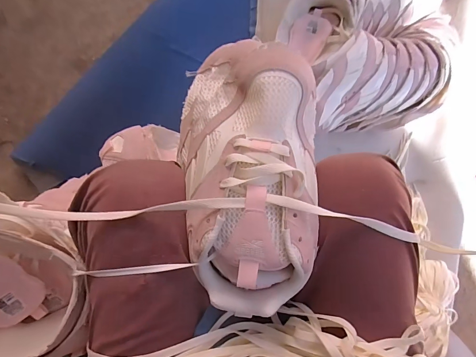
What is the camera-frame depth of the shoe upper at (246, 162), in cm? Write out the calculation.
Edges: (244, 40), (251, 316)
Physical span parallel to the image plane ≈ 22.9 cm
Span in the image = √((251 − 244)² + (316 − 40)²) = 276 px
Focal length ≈ 320 px
Depth = focal length × physical span / span in the image = 320 × 22.9 / 276 = 26.6 cm
